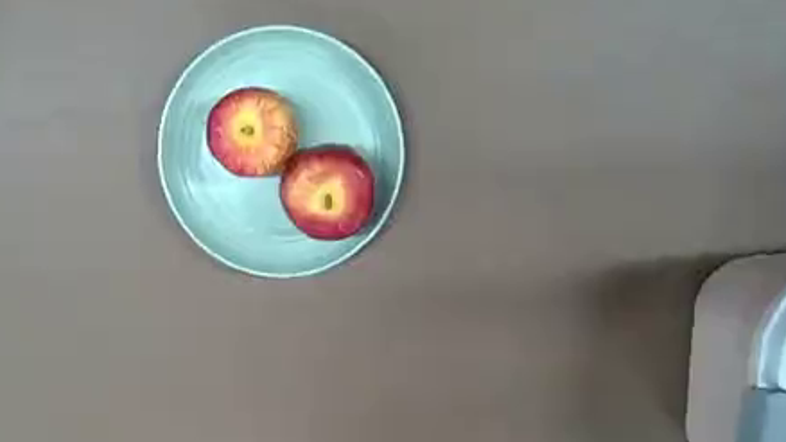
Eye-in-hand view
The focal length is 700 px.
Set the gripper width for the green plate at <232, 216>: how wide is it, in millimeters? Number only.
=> 199
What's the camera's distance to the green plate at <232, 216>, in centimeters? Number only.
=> 59
